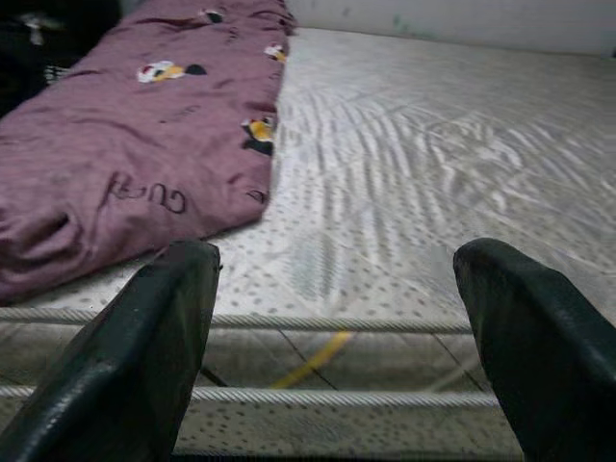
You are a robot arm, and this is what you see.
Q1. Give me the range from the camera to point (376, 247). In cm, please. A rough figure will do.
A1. 46 cm

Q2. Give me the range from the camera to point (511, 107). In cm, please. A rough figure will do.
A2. 91 cm

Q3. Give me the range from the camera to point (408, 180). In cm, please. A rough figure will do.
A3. 60 cm

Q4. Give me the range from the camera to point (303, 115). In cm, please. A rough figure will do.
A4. 76 cm

